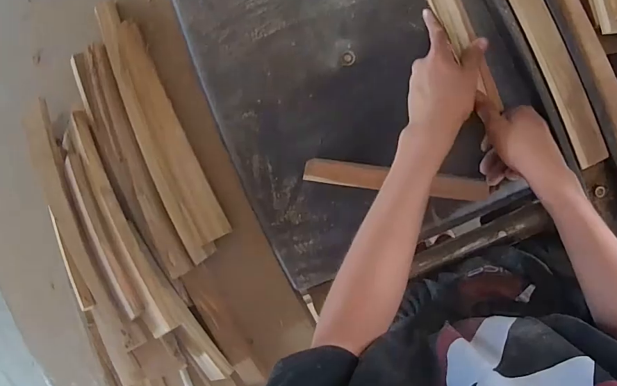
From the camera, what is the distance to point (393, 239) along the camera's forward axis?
1.352 feet

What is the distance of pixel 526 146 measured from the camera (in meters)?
0.404

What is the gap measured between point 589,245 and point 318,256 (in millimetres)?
348

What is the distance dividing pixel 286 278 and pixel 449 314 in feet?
0.824

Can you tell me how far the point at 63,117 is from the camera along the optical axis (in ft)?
2.182

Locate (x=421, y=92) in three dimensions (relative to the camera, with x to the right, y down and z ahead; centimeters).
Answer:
(12.1, -10.9, 44.5)

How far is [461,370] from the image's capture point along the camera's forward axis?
1.066ft

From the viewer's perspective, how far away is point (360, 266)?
40.8 cm

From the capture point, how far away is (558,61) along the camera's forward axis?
0.414 m

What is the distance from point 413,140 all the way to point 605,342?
275 millimetres

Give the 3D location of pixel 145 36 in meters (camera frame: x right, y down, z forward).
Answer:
(-0.269, -0.234, 0.613)

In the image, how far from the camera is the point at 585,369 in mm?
260

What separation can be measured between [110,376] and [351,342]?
1.888 feet

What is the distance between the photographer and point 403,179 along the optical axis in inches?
16.44

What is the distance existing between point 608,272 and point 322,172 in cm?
34.3

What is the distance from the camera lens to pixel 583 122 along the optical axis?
16.48 inches

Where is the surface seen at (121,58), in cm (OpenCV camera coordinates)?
(-30.1, -19.4, 59.8)
